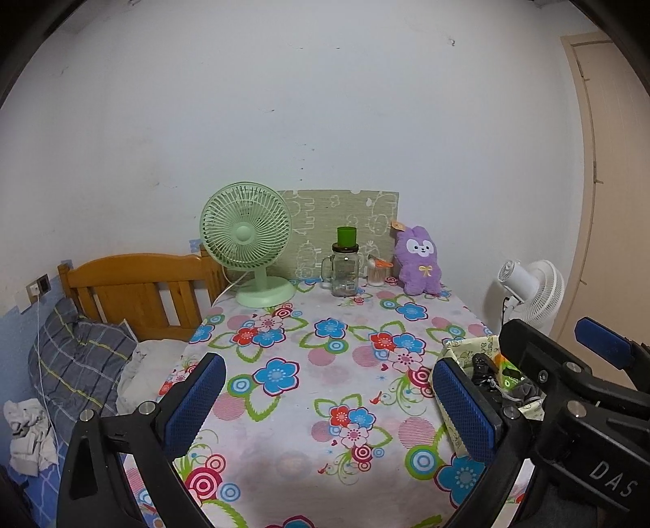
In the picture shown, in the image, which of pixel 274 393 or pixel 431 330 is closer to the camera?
pixel 274 393

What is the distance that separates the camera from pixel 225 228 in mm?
509

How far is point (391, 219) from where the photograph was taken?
0.758m

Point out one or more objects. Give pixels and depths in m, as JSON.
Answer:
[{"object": "small container", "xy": [378, 272], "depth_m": 0.737}, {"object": "green desk fan", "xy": [248, 244], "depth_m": 0.529}, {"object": "purple plush rabbit", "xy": [419, 262], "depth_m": 0.688}]

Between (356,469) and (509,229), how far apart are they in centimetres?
97.7

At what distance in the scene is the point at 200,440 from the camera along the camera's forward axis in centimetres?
27.5

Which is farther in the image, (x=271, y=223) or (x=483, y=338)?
(x=271, y=223)

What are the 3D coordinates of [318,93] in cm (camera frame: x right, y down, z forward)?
(-2.7, -56.5, 58.3)

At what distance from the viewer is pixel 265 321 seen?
0.578 m

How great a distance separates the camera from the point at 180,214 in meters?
0.694

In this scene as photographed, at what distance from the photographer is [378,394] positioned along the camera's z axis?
1.223ft

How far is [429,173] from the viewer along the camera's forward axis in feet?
2.295

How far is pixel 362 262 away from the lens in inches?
31.91

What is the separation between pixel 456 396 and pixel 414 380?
1.144 feet

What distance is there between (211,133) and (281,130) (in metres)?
0.221

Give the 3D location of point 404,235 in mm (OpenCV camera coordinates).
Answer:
(236, -149, 733)

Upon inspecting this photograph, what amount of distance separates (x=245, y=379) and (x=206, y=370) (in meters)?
0.350

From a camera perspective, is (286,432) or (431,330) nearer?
(286,432)
